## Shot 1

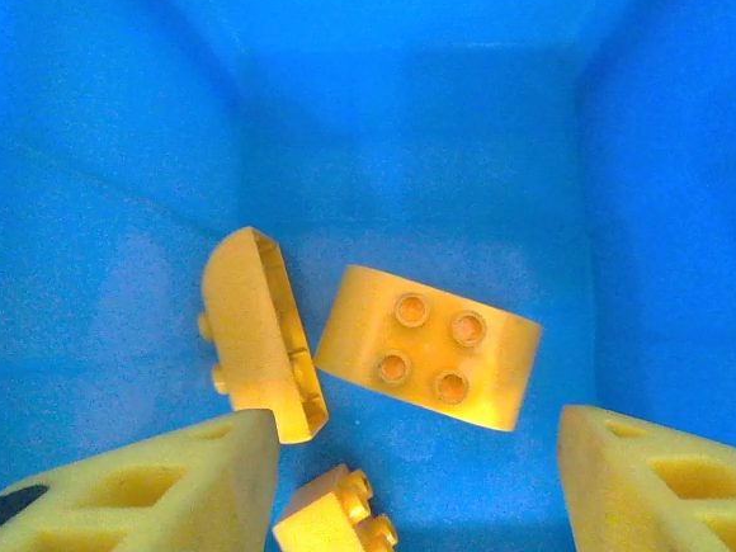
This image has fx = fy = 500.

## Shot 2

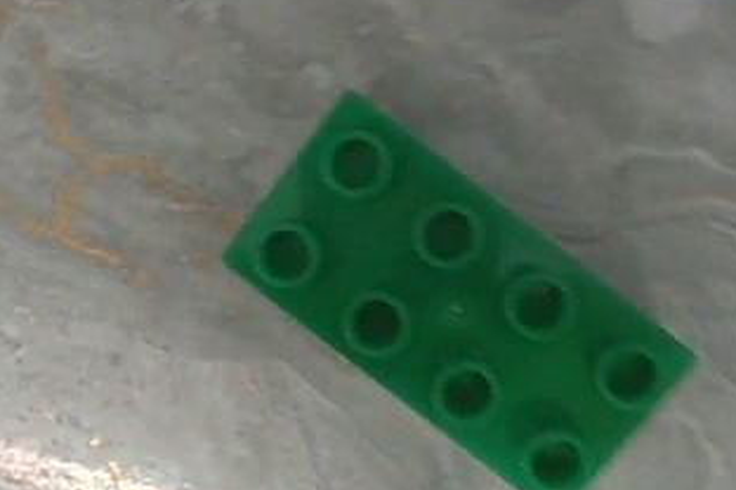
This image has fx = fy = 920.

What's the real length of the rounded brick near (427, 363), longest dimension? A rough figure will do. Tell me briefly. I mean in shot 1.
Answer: 59 millimetres end to end.
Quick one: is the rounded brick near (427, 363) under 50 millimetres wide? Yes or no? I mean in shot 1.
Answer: yes
